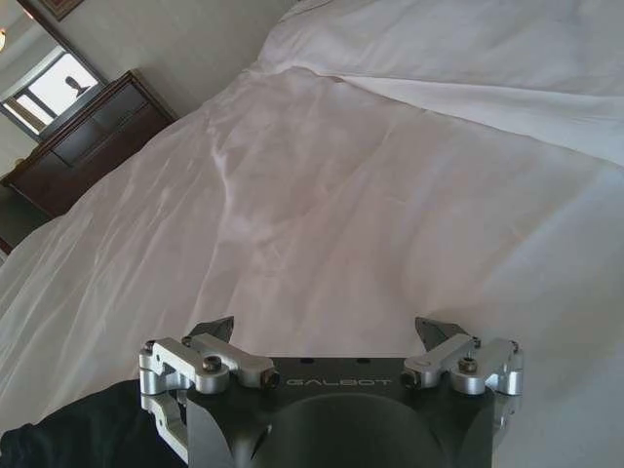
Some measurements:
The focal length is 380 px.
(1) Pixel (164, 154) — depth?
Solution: I'd say 39.8 in.
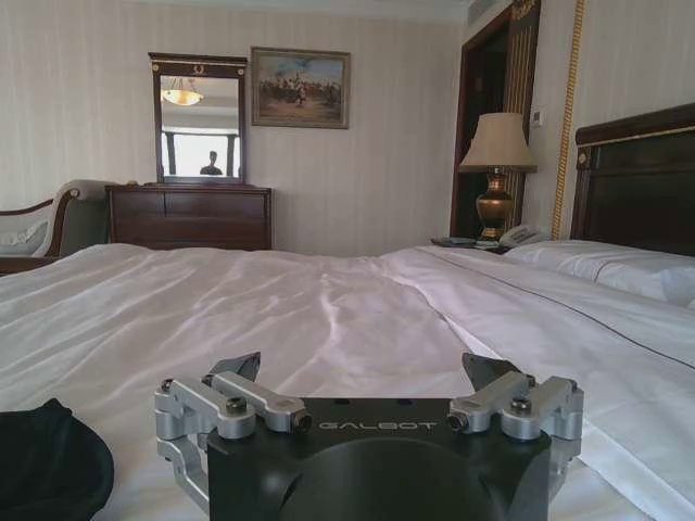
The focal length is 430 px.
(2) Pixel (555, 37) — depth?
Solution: I'd say 86.0 in.
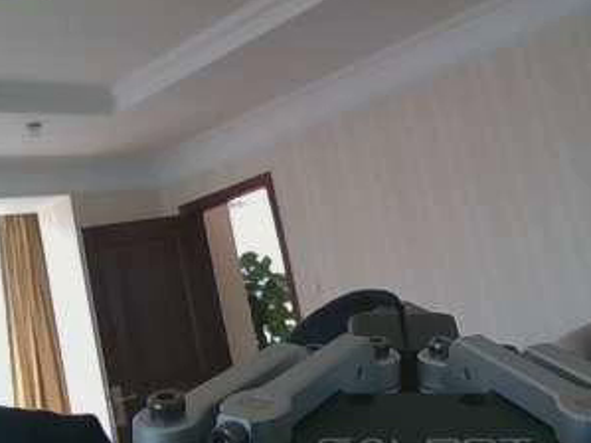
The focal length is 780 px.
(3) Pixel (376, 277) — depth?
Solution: I'd say 165.0 in.
